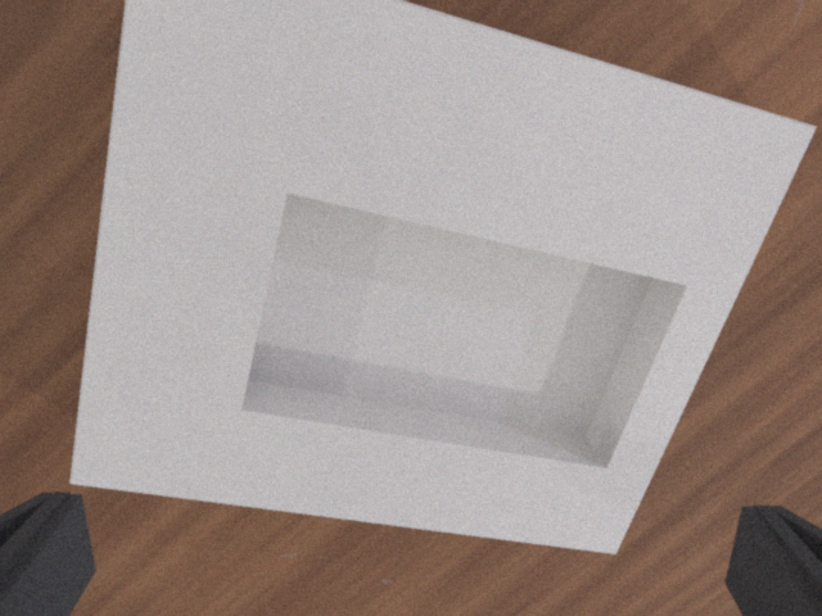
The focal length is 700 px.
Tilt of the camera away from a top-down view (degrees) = 24
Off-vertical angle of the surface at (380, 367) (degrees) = 90
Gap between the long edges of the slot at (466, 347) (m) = 0.050
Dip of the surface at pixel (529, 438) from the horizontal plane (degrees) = 90
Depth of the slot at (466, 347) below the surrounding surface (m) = 0.014
